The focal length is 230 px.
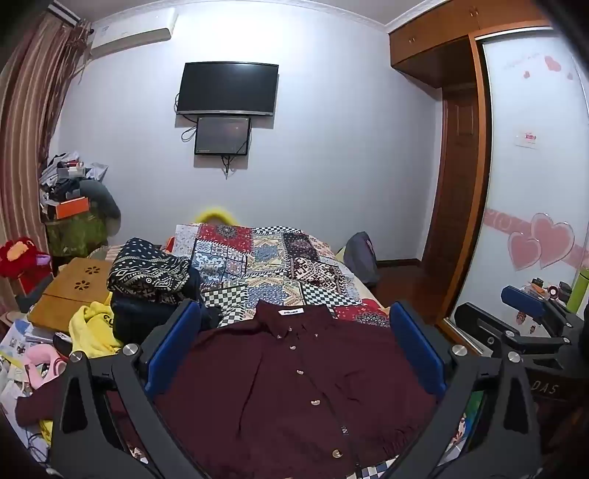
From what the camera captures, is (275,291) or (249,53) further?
(249,53)

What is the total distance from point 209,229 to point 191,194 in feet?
2.67

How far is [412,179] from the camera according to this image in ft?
6.52

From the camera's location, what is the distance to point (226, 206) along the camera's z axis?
166.9 centimetres

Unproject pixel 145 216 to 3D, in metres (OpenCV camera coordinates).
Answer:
(-1.192, -0.168, 1.519)

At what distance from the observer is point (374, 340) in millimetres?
486

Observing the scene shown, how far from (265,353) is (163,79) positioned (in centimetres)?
190.8

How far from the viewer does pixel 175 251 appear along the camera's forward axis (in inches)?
30.54

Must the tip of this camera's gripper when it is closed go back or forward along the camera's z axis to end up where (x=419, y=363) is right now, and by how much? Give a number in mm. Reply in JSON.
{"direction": "back", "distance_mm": 51}

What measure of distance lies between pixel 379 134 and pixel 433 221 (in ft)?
3.51

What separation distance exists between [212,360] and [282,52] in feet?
6.43

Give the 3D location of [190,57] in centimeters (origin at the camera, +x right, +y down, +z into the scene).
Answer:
(-80.9, -139.0, 119.4)

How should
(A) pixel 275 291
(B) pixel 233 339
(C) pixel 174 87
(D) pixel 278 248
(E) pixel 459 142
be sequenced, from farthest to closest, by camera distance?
(E) pixel 459 142 → (C) pixel 174 87 → (D) pixel 278 248 → (A) pixel 275 291 → (B) pixel 233 339

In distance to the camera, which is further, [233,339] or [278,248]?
[278,248]

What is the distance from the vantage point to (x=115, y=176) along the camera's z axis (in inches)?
52.98

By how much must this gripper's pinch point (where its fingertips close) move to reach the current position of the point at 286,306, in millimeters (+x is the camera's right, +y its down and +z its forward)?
(-21, 145, 445)

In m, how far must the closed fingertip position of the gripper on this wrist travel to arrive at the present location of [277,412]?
0.23

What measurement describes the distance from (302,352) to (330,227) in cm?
157.4

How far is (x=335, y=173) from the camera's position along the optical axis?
1.79 meters

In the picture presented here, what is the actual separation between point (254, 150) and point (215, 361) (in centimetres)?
150.8

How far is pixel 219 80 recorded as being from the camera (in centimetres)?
128.3

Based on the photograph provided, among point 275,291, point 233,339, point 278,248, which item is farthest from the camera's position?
point 278,248

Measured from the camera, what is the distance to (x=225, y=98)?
134.3 centimetres

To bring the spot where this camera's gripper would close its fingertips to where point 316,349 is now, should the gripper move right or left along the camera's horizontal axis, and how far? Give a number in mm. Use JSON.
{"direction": "right", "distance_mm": 45}

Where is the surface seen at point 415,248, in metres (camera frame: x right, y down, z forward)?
(1.346, 0.127, 2.280)

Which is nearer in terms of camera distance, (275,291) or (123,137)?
(275,291)

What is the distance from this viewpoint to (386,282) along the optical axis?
1.91 metres
